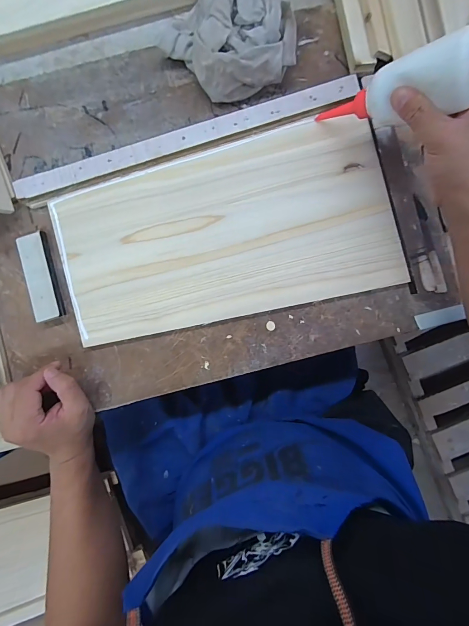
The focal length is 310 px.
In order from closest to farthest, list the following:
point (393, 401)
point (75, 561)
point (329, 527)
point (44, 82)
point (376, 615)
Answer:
point (329, 527) < point (376, 615) < point (75, 561) < point (44, 82) < point (393, 401)

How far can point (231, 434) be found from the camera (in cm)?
46.7

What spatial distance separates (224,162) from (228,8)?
161mm

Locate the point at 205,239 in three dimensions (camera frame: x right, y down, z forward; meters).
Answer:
(-0.037, -0.095, 0.402)

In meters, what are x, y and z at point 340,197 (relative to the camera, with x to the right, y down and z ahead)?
(0.136, -0.149, 0.398)

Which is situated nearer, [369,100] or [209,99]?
[369,100]

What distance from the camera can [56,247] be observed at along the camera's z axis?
404mm

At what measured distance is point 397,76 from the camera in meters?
0.301

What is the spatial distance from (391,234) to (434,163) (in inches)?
4.11

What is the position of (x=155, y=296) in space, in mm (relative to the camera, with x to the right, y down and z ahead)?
(-102, -22, 401)

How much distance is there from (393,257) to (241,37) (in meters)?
0.322

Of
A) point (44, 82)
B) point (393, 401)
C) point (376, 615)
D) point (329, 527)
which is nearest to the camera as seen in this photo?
point (329, 527)

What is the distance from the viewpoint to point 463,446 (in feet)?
3.212

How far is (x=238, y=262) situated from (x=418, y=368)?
34.09 inches

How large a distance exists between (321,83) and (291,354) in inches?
13.99

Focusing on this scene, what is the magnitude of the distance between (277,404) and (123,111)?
1.544 ft

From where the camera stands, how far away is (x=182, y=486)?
458 millimetres

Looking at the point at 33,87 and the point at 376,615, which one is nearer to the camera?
the point at 376,615

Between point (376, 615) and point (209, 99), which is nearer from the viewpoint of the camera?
point (376, 615)

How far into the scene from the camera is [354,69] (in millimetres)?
396

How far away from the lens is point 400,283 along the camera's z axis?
0.404 meters

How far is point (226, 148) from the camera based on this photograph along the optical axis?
1.301ft

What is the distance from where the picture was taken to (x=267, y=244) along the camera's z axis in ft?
1.315
